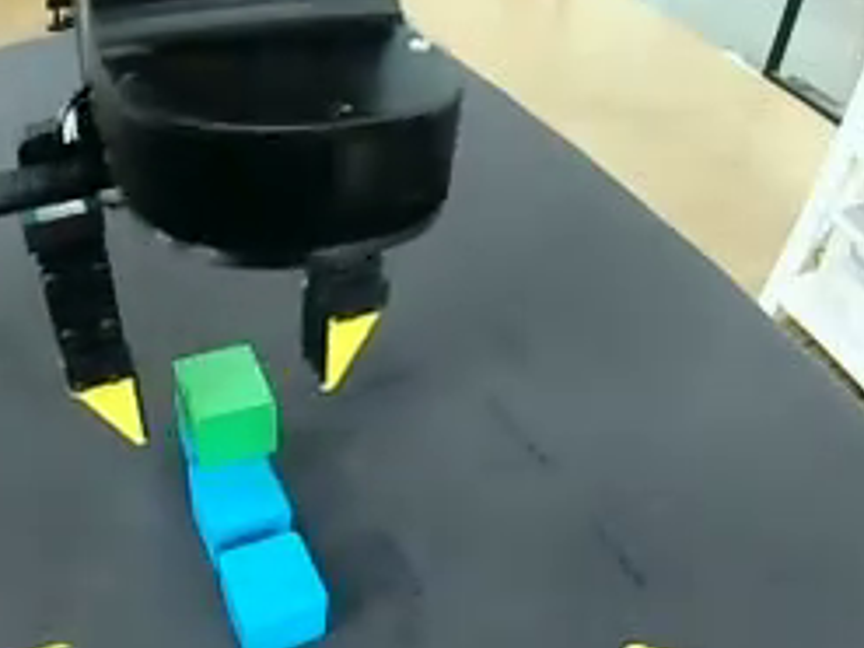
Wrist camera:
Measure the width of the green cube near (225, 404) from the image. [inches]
roughly 1.2 inches
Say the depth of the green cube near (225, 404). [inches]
roughly 9.9 inches
